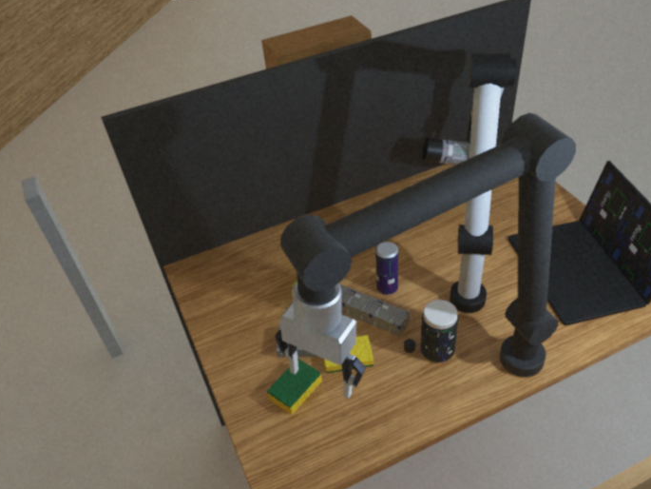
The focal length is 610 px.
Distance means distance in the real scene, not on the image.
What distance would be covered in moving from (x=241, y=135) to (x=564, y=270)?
0.843 metres

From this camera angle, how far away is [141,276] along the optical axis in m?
2.750

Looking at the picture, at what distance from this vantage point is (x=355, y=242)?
80.5cm

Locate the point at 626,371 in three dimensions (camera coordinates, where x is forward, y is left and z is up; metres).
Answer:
(2.188, -1.095, -0.461)

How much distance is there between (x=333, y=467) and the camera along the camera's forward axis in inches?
45.87

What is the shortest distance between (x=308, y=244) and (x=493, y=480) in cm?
149.1

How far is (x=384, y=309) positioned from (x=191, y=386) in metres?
1.177

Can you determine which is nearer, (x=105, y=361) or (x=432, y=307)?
(x=432, y=307)

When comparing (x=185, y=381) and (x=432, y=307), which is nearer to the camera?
(x=432, y=307)

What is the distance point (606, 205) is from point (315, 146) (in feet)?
2.416

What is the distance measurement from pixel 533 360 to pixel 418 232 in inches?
19.27

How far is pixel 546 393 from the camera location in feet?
7.055

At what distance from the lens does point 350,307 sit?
1.411 m

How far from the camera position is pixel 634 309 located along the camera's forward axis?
1376 mm

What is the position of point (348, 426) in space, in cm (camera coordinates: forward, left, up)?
(122.6, -4.6, -36.9)

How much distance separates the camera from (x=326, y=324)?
867 mm

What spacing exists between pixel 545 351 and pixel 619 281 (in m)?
0.308

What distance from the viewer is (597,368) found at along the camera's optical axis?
2207 mm

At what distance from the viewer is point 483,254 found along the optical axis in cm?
129.4

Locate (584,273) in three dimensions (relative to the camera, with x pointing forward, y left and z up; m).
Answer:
(1.453, -0.624, -0.070)
